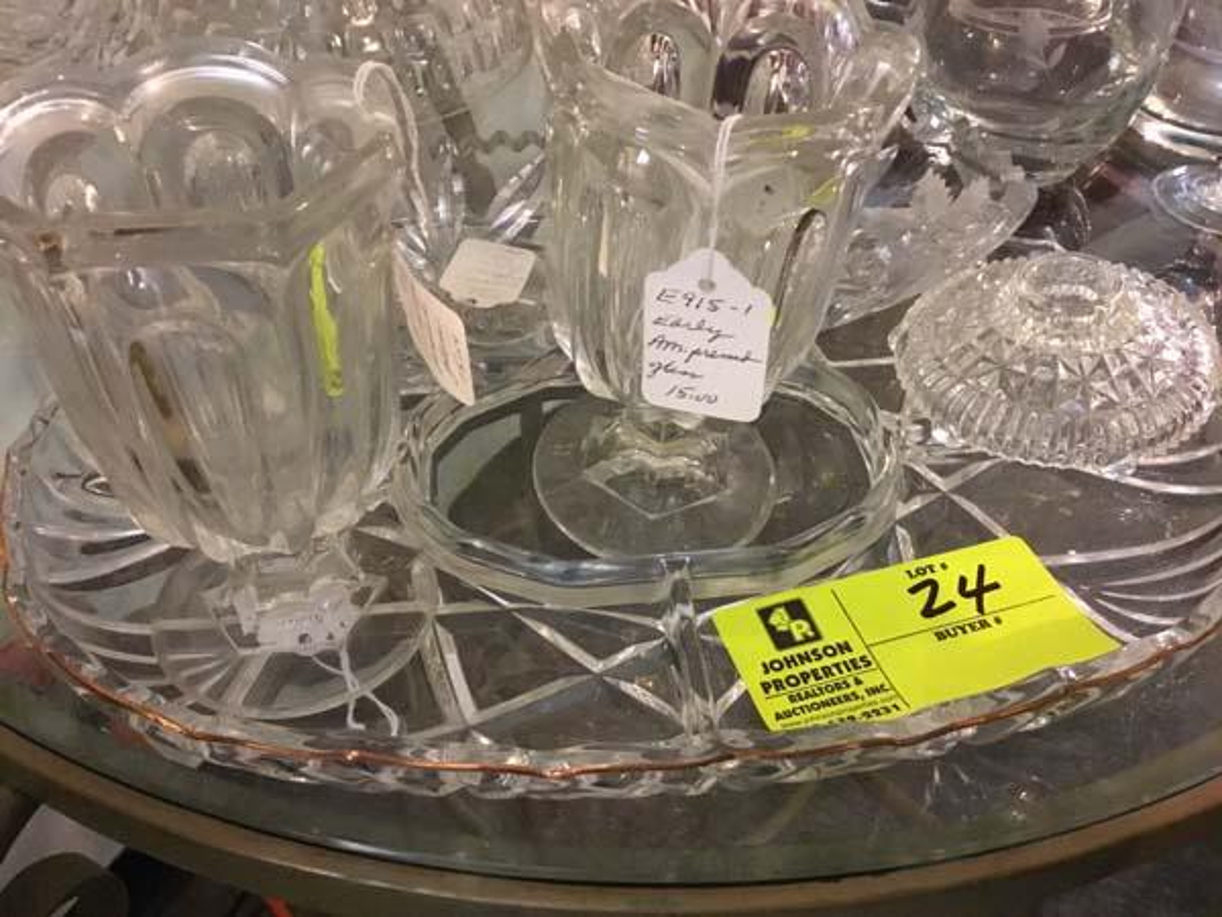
1. the depth at the white price tag at (705, 339)? Roughly is fine.
57 cm
2. If I'm looking through this camera, how far away is the string tie on tag at (717, 192)? Roughly is fine.
55 cm
3. From where this photo was taken, how far away is the yellow auction tag at (905, 636)? Roughly is fine.
59 cm
4. Work out how far the spot at pixel (247, 453) is from the camera's viewpoint. Roughly is fine.
55 cm
5. Need depth of the glass pedestal foot at (284, 638) from the camera. Roughly is fine.
60 cm
